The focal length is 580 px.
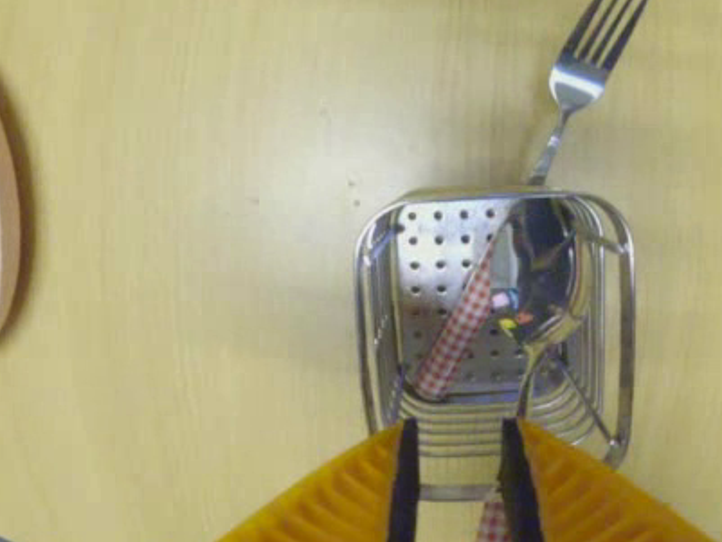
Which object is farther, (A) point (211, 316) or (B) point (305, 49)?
(A) point (211, 316)

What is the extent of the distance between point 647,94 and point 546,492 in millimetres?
207

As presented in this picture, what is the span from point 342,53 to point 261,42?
0.041m

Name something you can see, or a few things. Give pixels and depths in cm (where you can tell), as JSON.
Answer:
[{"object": "wire cutlery holder", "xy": [497, 325]}, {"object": "fork", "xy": [584, 72], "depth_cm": 22.1}]

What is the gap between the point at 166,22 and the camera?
256 mm

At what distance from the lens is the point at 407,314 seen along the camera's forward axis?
0.248 m

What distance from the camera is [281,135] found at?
0.843 ft

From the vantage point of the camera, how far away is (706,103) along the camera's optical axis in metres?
0.222

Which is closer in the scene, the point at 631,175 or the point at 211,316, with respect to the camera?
the point at 631,175

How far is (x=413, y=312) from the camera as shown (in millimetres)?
247

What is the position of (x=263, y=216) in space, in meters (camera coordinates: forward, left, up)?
(0.264, 0.045, 0.027)

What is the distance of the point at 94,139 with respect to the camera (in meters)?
0.270

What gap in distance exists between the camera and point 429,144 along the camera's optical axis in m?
0.248

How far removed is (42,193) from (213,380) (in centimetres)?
14.3

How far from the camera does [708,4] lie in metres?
0.212

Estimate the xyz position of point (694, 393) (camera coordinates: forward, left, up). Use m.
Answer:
(0.247, -0.158, -0.076)

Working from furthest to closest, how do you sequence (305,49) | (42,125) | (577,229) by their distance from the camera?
(42,125) → (305,49) → (577,229)

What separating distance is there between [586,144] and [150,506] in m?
0.324
